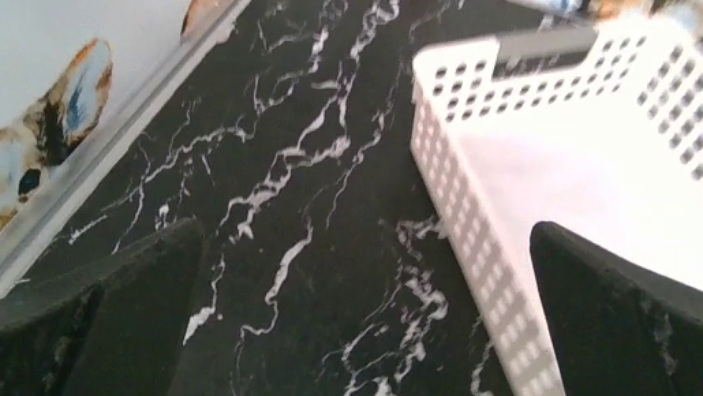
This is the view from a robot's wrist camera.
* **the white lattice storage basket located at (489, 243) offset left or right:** 0.066 metres right
